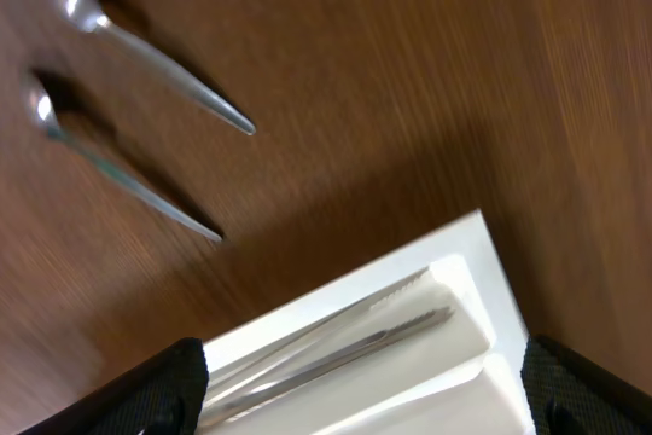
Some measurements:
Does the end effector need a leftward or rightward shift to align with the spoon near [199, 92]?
left
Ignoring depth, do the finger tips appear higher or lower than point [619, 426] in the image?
higher
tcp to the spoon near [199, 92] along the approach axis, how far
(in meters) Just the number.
0.161
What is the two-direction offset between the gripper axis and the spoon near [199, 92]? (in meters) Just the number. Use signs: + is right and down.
(-0.096, -0.039)
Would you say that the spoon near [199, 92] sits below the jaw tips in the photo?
no
